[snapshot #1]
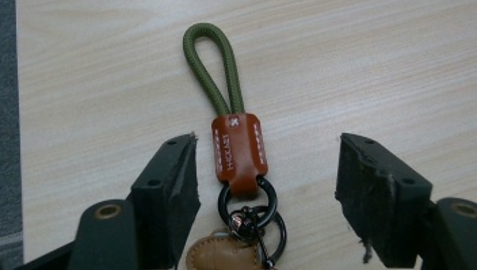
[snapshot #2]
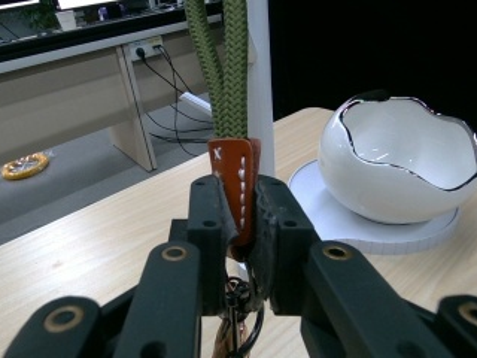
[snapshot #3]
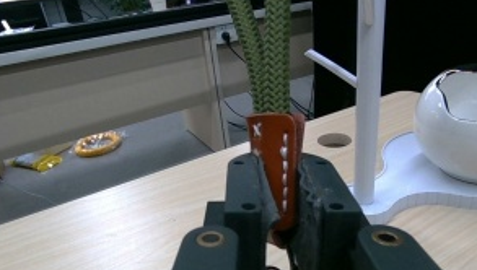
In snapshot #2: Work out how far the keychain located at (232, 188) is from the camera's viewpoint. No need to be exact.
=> Approximately 4 inches.
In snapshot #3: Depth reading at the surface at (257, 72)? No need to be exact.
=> 4 inches, roughly.
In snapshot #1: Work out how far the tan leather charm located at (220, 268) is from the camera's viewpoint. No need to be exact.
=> I'd estimate 5 inches.
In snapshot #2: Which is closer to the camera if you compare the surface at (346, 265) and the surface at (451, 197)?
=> The surface at (346, 265) is nearer.
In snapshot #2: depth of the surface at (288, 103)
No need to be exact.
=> I'd say 46 inches.
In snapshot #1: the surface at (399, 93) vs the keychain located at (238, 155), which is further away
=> The surface at (399, 93), I'd say.
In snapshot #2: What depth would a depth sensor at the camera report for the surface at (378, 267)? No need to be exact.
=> The camera is 12 inches from the surface at (378, 267).
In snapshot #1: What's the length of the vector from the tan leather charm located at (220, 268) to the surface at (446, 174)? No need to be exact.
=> Roughly 5 inches.
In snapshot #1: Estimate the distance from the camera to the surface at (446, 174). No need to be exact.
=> 6 inches or so.
